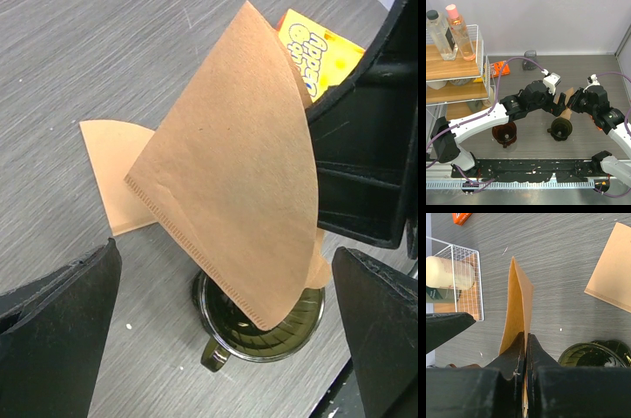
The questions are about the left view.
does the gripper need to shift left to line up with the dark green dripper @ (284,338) no
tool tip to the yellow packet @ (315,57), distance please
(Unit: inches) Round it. 13 in
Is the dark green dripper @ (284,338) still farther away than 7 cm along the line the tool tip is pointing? no
